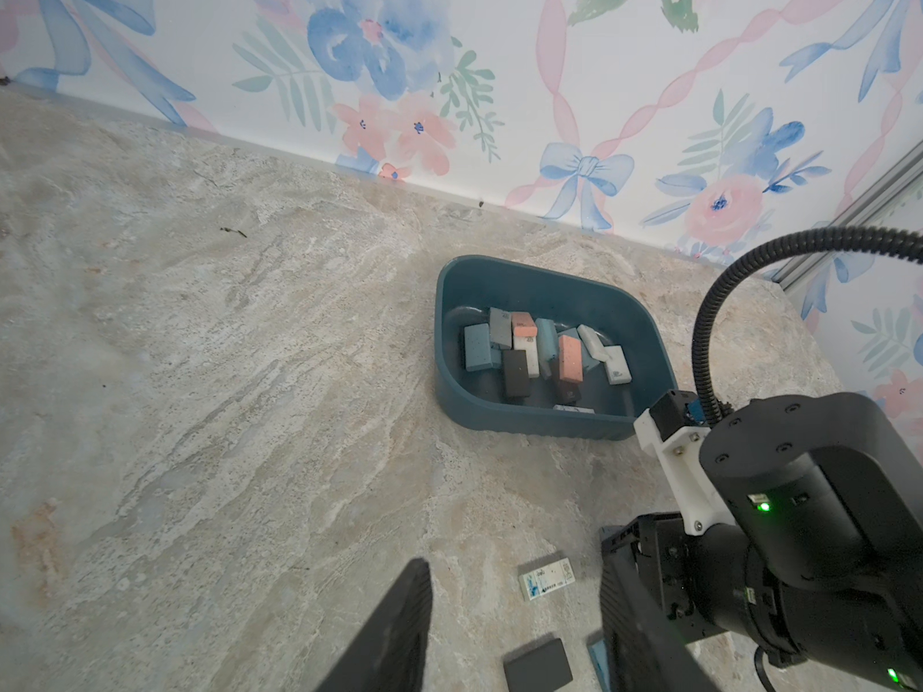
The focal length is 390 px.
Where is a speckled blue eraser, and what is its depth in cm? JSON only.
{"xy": [478, 347], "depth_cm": 37.3}
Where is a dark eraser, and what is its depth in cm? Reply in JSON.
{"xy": [517, 378], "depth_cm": 38.1}
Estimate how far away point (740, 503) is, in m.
0.166
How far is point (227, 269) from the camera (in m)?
0.355
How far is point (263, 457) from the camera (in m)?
0.284
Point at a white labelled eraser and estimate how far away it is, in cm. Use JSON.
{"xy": [544, 580], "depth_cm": 29.9}
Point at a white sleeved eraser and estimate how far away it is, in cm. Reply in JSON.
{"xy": [616, 361], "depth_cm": 45.4}
